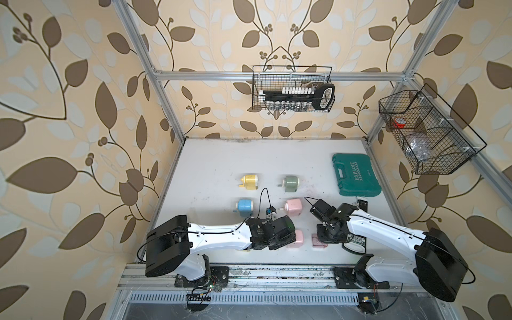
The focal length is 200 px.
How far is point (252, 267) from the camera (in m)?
0.787
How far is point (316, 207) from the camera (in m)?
0.692
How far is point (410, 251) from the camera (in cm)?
44.6
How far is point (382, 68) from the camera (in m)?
0.917
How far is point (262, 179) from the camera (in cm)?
103.9
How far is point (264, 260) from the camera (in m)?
0.800
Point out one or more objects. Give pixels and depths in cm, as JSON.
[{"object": "clear plastic bag", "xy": [415, 147], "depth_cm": 71.4}, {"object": "black socket holder rail", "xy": [321, 95], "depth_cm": 84.4}]
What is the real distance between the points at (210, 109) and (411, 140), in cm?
94.4
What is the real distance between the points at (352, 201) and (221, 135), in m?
0.839
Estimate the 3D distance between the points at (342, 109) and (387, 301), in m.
0.878
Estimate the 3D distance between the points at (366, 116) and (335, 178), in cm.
41.3
